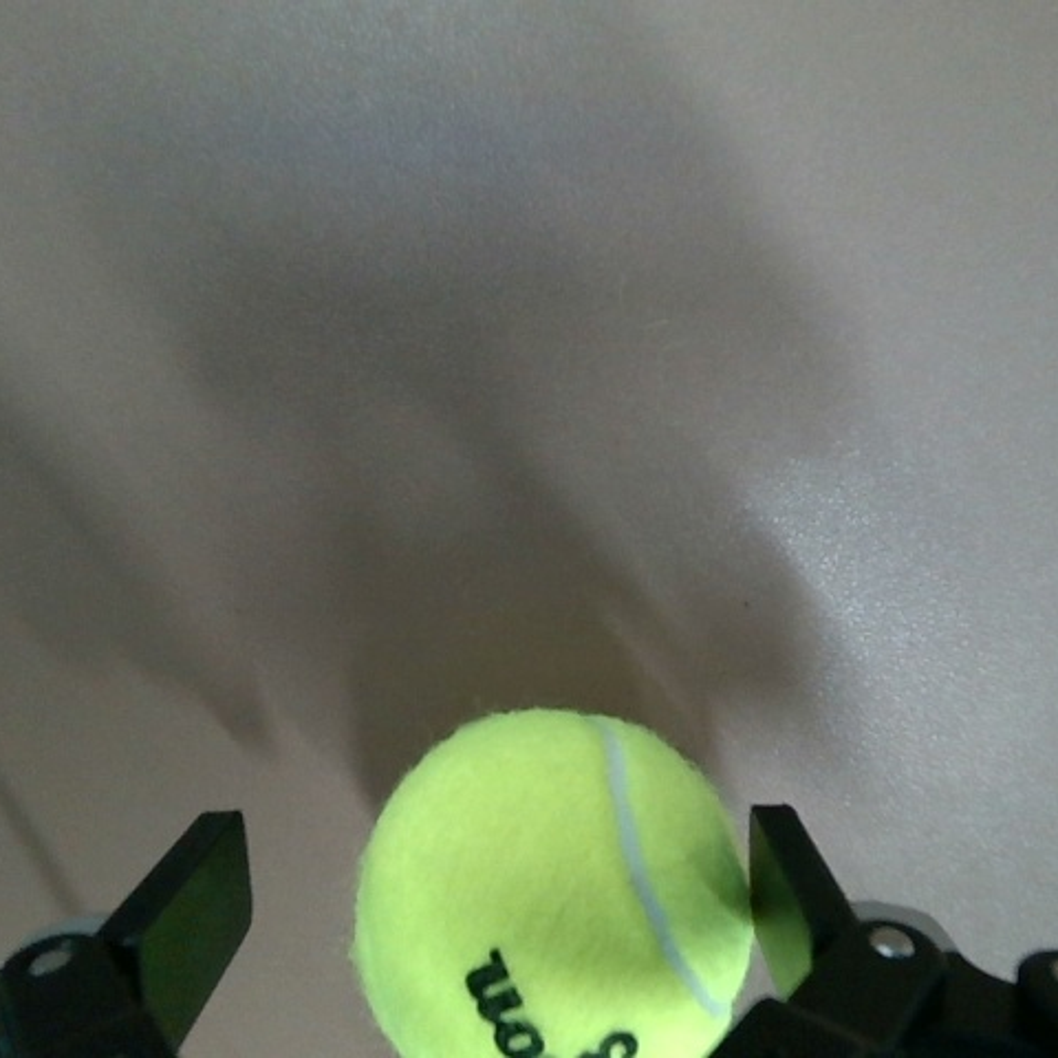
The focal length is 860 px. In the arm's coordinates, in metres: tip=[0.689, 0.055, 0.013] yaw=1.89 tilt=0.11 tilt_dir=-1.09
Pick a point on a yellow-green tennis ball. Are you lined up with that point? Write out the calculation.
Yellow-green tennis ball: at (556, 882)
Going straight down, the gripper lands at: (500, 842)
Offset right in the picture ≈ 0.015 m
Offset up in the picture ≈ 0.015 m, after correcting for the viewing angle (in raw pixels, the point is below the landing spot)
Picture right, in the arm's axes = (cos(yaw), sin(yaw)) = (cos(1.89), sin(1.89)) = (-0.314, 0.949)
Picture up, in the arm's axes = (-sin(yaw), cos(yaw)) = (-0.949, -0.314)
Move = offset right × picture right + offset up × picture up = 0.015 × (-0.314, 0.949) + 0.015 × (-0.949, -0.314) = (-0.019, 0.010) m
Goal = tip + move = (0.689, 0.055) + (-0.019, 0.010) = (0.670, 0.065) m
Length of the move = √((-0.019)² + 0.010²) = 0.021 m
Lined up (within 0.02 m)? 0.021 ≥ 0.02, so no
